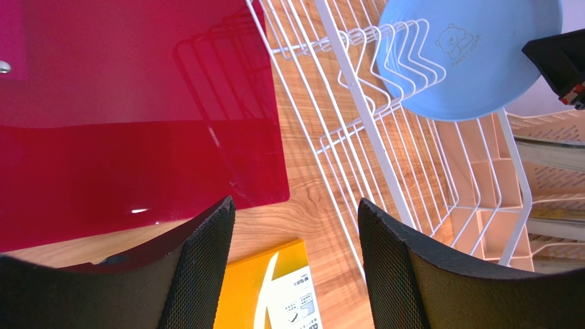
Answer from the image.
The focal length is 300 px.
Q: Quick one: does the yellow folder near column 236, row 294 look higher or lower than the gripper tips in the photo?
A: lower
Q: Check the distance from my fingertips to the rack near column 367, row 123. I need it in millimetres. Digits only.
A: 107
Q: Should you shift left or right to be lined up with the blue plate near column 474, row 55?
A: right
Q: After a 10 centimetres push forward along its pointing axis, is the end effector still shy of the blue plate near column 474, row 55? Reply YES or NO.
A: YES
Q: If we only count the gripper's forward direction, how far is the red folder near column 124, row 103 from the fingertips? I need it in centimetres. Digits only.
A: 10.0
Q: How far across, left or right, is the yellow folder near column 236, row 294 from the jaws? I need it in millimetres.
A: 51 left
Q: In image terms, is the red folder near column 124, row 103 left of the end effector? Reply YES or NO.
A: YES
